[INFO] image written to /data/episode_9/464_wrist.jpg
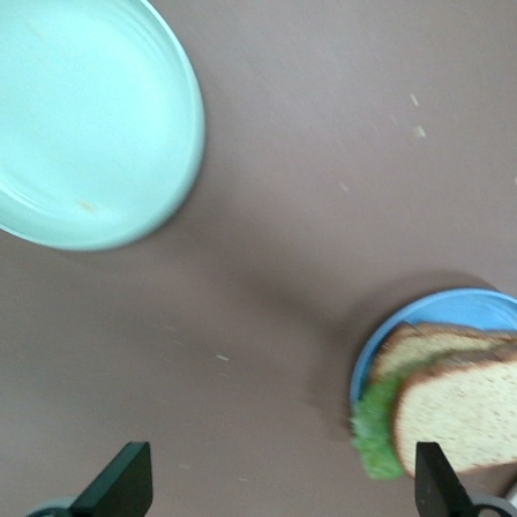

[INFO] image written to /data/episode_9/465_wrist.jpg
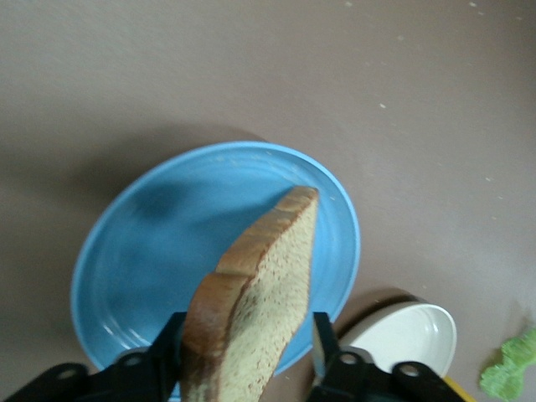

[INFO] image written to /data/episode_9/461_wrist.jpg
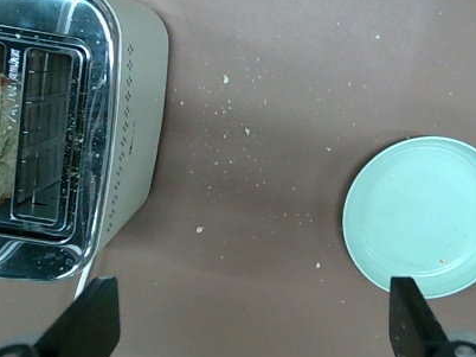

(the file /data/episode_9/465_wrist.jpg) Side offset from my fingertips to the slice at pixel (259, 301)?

Approximately 0.2 inches right.

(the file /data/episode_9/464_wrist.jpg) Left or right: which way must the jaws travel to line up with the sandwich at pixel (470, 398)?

For the sandwich at pixel (470, 398), it's right.

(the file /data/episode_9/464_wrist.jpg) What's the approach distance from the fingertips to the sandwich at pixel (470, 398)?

About 8.7 inches, forward only.

